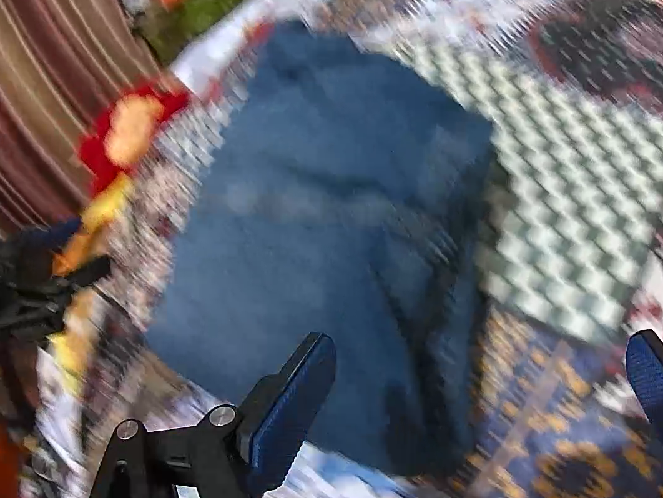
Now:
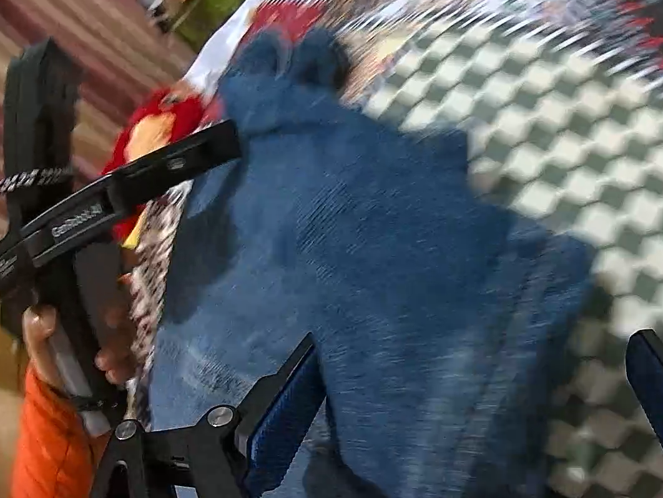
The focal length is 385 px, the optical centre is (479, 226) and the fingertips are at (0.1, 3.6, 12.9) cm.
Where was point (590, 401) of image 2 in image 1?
[501, 229]
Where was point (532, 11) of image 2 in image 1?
[474, 42]
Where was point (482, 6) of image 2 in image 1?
[445, 37]
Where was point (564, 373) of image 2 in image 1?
[482, 213]
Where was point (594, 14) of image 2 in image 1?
[514, 45]
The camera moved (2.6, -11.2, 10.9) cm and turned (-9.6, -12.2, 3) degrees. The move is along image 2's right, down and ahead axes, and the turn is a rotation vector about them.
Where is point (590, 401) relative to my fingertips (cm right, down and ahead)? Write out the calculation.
In image 1: (501, 229)
Lens distortion: too large to triangulate
Depth by eye ≈ 14.2 cm
Right of the camera ≈ 4.6 cm
Down from the camera ≈ 7.2 cm
From the fingertips = (right, down, depth) − fingertips = (4.6, 7.2, 14.2) − (0.1, 3.6, 12.9) = (4.5, 3.6, 1.3) cm
If I closed now, would that point be between the fingertips? no
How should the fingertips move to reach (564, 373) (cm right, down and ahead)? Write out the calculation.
In image 1: (482, 213)
Lens distortion: small
Without the rotation = (482, 213) rotated by (9.6, 12.2, -3) degrees = (564, 144)
Parallax in y = 144 − 373 = -229 px
Pixels from centre = 144 − 226 = -82 px
Depth = (focal length × move down − pixels from centre × move ahead) / parallax = (385 × (-11.2) − (-82) × 10.9) / (-229) = (-4312 − (-893.8)) / (-229) = -3418.2 / (-229) = 14.9 cm
Right of the camera ≈ 3.5 cm
Down from the camera ≈ 6.1 cm
From the fingertips = (right, down, depth) − fingertips = (3.5, 6.1, 14.9) − (0.1, 3.6, 12.9) = (3.4, 2.5, 2.0) cm
If I closed now, would that point be between the fingertips? no
